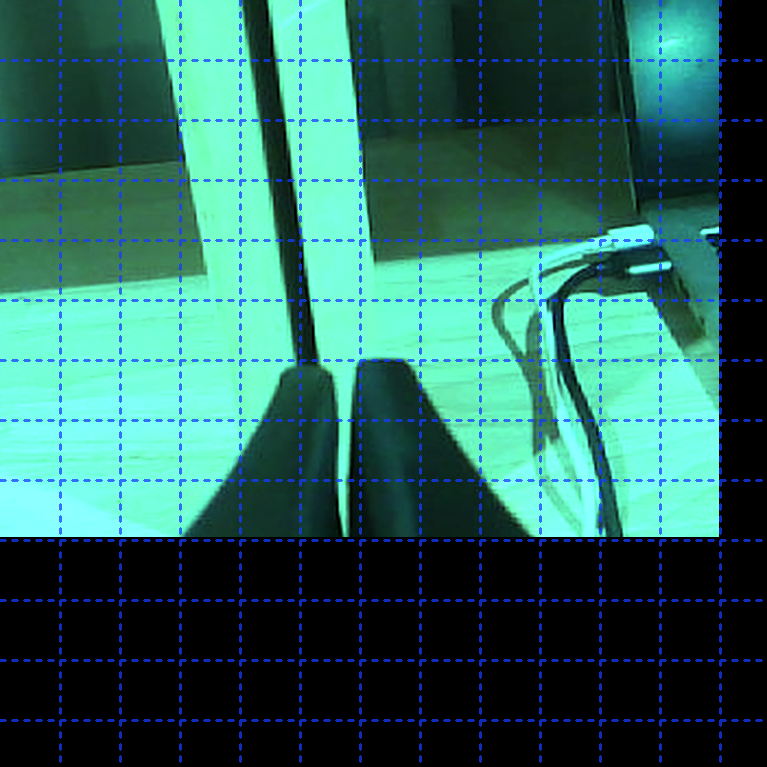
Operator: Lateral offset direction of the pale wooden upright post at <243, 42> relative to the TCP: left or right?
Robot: left
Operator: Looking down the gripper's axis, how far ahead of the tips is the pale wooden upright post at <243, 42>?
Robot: 12.5 centimeters
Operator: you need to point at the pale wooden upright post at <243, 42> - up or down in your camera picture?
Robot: up
